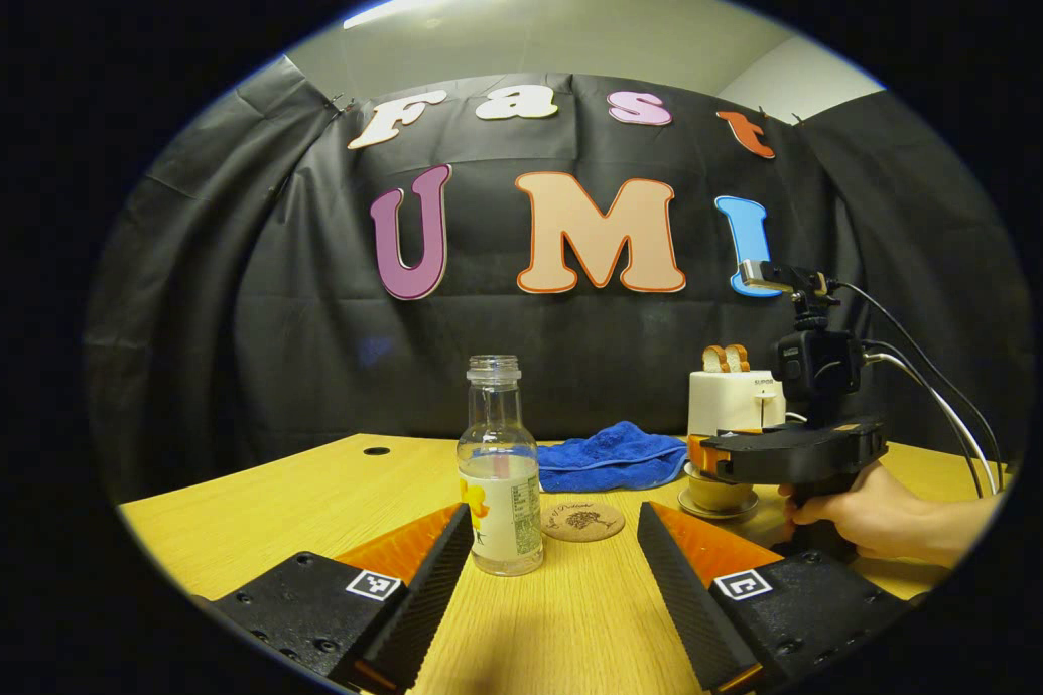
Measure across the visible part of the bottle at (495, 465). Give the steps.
True size ~ 5.6 cm
Edge pixels: (458, 468), (536, 463)
Size in pixels = sqrt((536 - 458)**2 + (468 - 463)**2) = 78 px
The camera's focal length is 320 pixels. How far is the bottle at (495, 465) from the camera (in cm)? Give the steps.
Depth = focal length * true size / size in pixels = 320 * 5.6 / 78 = 23.0 cm
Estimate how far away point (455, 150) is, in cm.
60.8
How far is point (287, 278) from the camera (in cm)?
62.3
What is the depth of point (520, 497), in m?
0.216
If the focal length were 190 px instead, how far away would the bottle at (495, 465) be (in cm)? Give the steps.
Depth = focal length * true size / size in pixels = 190 * 5.6 / 78 = 13.6 cm
